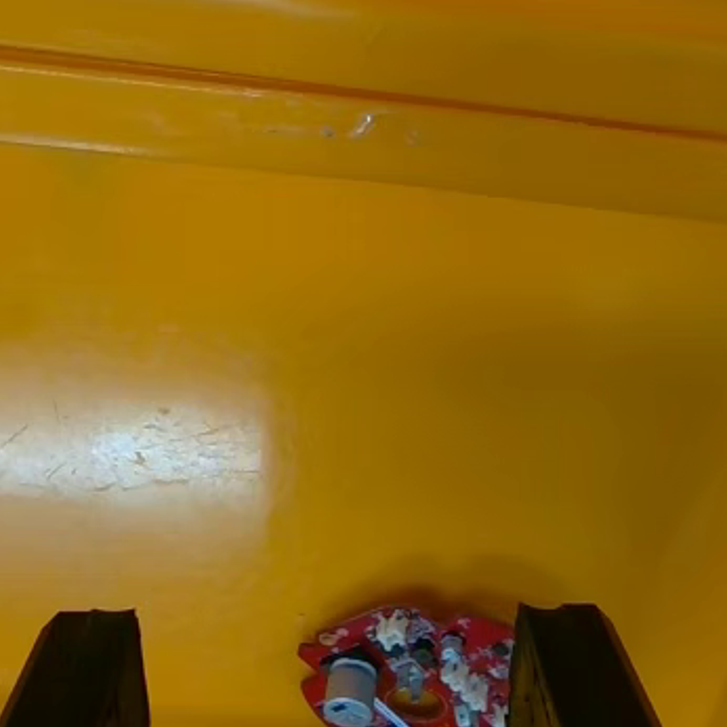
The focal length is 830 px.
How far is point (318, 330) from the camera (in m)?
0.231
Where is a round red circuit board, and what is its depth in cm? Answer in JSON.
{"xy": [448, 688], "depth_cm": 26.7}
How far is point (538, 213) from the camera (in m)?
0.216
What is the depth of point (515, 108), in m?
0.142
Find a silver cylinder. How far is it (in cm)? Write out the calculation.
Location: (351, 688)
Edges: (325, 691), (373, 694)
Apparent size = √((373 - 325)² + (694 - 691)²) = 48 px
Actual size ≈ 1.6 cm
Depth = focal length · actual size / apparent size = 830 · 1.6 / 48 = 27.7 cm
